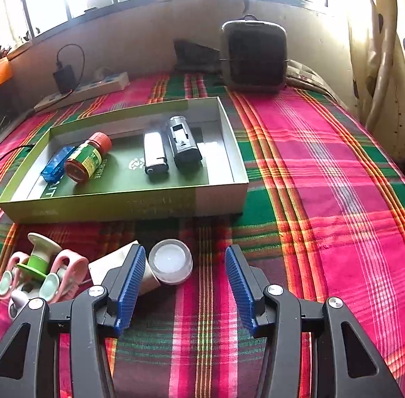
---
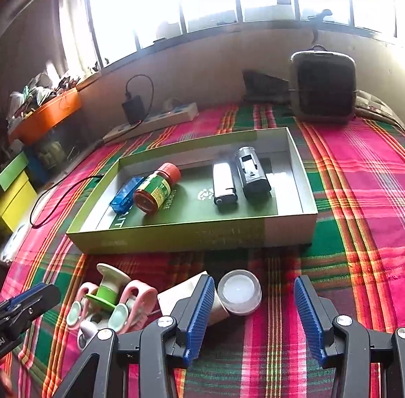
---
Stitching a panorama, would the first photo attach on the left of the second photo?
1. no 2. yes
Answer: 1
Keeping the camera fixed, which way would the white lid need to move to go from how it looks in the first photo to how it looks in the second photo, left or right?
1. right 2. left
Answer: 1
